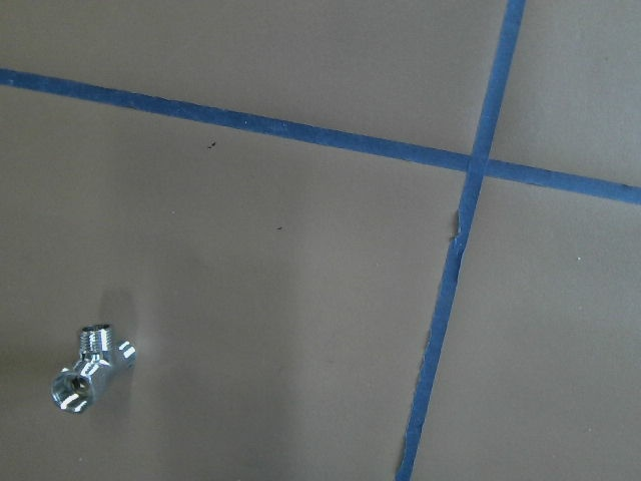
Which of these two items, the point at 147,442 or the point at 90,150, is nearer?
the point at 90,150

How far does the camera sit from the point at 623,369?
289 mm

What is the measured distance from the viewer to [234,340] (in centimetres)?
29.7

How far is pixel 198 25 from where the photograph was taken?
0.27 metres

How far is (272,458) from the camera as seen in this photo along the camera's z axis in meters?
0.31

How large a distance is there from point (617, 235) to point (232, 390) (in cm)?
25.7

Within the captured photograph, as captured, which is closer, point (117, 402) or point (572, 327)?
point (572, 327)

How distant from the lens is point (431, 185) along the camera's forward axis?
0.912 feet

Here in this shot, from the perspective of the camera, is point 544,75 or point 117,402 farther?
point 117,402

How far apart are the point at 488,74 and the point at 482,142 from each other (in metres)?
0.04

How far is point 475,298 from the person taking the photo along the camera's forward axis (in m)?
0.29

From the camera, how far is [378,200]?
0.28 m

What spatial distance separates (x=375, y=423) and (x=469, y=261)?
0.12 m

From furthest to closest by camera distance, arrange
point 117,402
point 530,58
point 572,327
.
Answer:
1. point 117,402
2. point 572,327
3. point 530,58

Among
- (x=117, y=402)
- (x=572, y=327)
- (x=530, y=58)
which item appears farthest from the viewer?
(x=117, y=402)

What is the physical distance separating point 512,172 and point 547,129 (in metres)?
0.03

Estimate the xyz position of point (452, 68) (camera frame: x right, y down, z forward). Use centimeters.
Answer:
(7.6, -9.9, 26.8)

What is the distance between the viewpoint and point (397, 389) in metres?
0.30

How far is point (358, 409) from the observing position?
30.0 cm

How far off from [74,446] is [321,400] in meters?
0.17

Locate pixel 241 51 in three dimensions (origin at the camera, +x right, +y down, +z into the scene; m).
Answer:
(-0.047, -0.110, 0.272)

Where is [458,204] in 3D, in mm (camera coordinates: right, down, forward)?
(82, -20, 279)

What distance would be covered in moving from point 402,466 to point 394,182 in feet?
0.61
